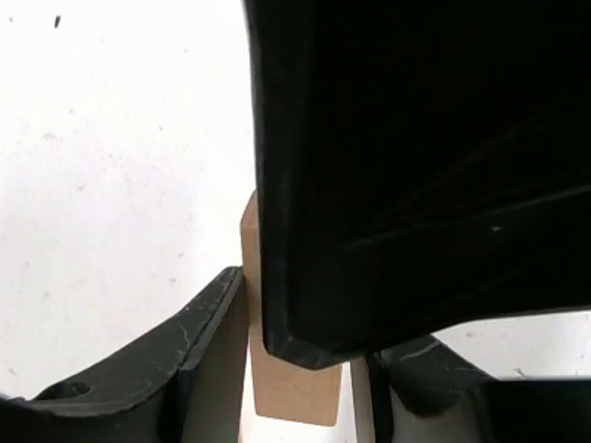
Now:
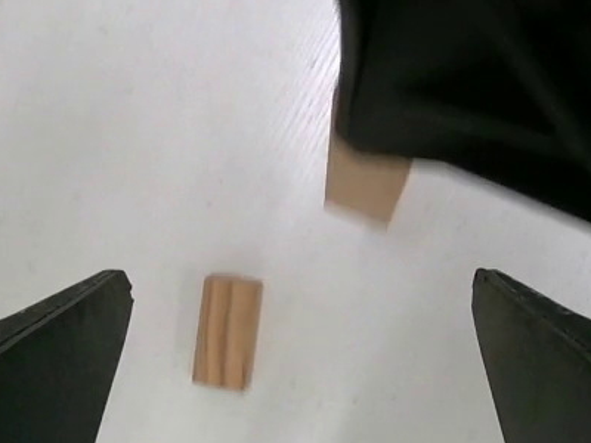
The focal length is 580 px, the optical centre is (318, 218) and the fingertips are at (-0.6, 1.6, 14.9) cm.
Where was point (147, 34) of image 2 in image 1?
[90, 132]
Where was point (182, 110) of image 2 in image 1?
[133, 195]
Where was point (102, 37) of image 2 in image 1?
[50, 142]
